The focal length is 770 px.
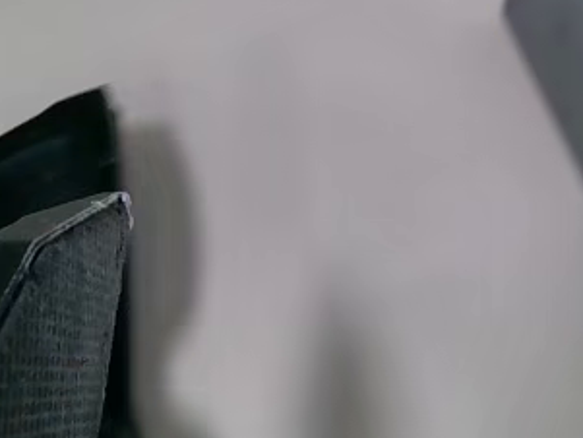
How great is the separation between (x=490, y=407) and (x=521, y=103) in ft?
0.320

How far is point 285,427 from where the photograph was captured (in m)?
0.158

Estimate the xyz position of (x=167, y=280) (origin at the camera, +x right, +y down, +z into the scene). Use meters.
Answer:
(-0.027, 0.013, 0.174)

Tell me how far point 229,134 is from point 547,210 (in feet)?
0.282

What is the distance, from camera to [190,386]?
16.1 cm

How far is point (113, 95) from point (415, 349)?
101 millimetres

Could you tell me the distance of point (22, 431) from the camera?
69 millimetres

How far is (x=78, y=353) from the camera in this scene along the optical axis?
8.4cm

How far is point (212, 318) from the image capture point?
17.0cm

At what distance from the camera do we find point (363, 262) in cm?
18.3

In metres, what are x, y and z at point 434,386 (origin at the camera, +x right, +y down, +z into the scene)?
(0.031, 0.036, 0.167)

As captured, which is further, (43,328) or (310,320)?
(310,320)

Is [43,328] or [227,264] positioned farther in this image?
[227,264]

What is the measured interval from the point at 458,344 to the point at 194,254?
0.207 ft

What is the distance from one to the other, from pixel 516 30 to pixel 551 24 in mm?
15

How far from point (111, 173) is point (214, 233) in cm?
3.1

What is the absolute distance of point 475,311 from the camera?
178 millimetres

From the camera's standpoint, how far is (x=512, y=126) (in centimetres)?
21.7

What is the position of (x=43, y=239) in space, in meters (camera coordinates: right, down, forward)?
(-0.024, 0.002, 0.075)

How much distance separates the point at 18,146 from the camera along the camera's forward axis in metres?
0.165
